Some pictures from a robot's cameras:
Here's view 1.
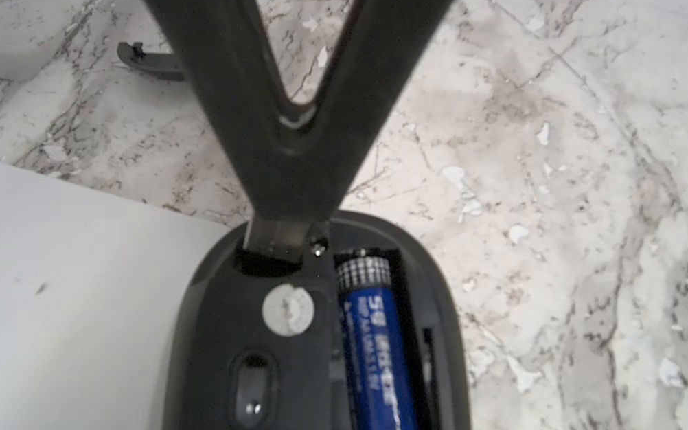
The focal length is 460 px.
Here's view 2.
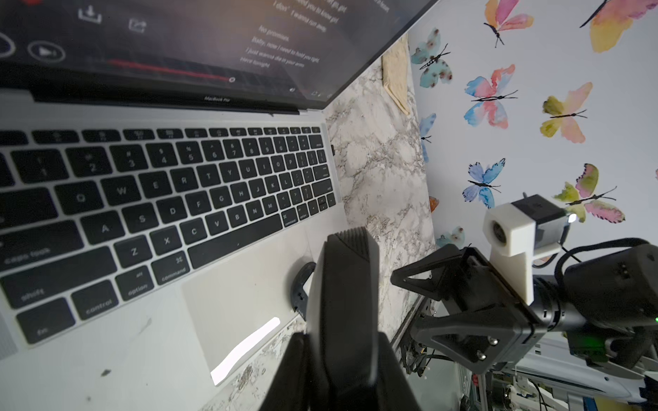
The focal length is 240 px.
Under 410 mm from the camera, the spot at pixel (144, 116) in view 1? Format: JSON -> {"answer": true}
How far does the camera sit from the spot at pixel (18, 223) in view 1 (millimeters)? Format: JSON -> {"answer_mm": 134}
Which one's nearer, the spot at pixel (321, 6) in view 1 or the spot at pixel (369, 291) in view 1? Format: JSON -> {"answer": "spot at pixel (369, 291) in view 1"}
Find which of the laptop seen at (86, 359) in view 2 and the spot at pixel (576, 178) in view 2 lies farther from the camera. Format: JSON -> {"answer": "spot at pixel (576, 178) in view 2"}
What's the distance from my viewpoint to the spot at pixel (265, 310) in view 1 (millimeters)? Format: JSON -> {"answer_mm": 88}
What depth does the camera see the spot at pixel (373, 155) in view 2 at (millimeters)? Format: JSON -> {"answer_mm": 462}
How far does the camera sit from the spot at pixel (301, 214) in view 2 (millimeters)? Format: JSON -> {"answer_mm": 284}
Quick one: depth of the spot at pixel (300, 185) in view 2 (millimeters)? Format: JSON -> {"answer_mm": 288}
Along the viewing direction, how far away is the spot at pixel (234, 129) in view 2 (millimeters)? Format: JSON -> {"answer_mm": 225}
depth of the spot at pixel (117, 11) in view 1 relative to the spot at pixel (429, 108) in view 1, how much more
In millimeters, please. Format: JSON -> {"answer_mm": 37}
